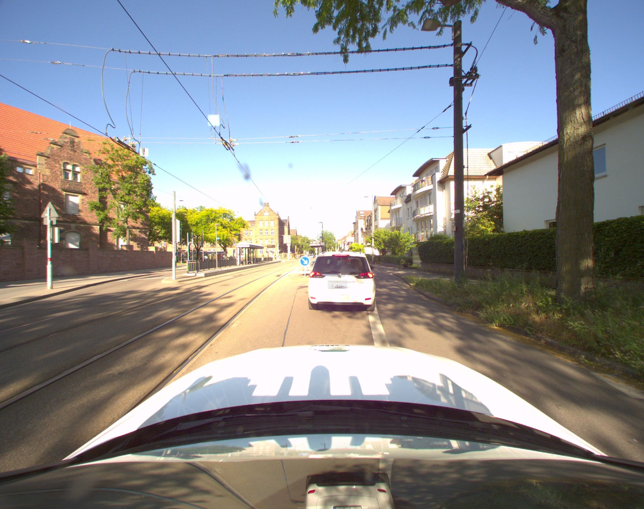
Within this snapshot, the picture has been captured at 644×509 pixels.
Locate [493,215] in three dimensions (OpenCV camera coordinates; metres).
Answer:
(12.32, -2.72, 17.79)

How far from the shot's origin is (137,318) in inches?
243

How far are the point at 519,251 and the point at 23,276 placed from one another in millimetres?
27249

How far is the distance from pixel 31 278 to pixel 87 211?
21841 millimetres

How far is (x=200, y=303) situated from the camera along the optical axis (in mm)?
7948

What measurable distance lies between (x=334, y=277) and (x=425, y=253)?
14002mm

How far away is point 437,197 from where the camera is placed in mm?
24693

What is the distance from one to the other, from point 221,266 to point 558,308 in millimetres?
27180

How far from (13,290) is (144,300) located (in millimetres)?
7805

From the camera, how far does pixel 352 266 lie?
240 inches

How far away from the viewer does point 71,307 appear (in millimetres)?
7725

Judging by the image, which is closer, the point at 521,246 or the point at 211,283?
the point at 521,246

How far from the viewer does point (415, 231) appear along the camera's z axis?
3058cm

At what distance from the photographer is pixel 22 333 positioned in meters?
5.14

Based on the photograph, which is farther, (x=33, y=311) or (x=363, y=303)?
(x=33, y=311)

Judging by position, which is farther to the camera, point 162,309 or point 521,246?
point 521,246

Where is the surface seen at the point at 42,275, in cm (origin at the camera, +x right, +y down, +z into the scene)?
(-1914, 150, 1624)

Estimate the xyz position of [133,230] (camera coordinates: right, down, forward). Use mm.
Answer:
(-29541, -3462, 36844)

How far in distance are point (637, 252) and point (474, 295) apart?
168 inches

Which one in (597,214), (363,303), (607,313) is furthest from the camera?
(597,214)

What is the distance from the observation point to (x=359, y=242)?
66.9m

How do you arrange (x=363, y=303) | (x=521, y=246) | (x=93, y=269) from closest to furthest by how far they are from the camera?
(x=363, y=303), (x=521, y=246), (x=93, y=269)

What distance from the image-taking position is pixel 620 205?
1042cm
